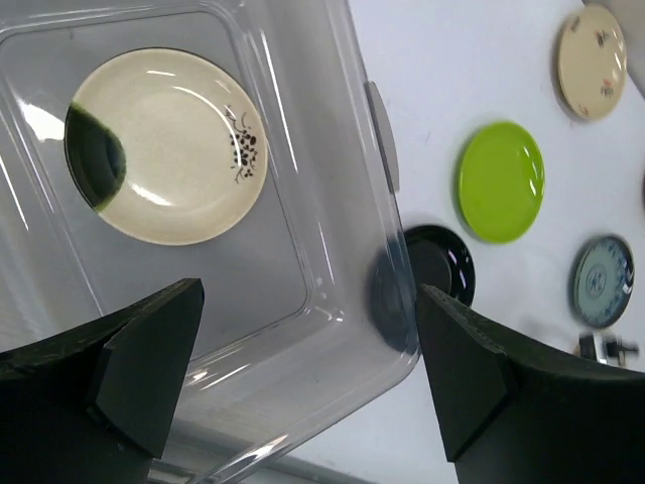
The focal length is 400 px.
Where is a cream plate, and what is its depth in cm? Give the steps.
Location: (166, 140)
Opposite edges: (66, 146), (266, 146)
Apparent size = 266 - 66 = 200 px
Actual size ≈ 14.9 cm
Depth = focal length × actual size / apparent size = 400 × 14.9 / 200 = 29.8 cm
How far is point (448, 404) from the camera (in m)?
0.109
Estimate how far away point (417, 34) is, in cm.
43.3
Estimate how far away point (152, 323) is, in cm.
10.8
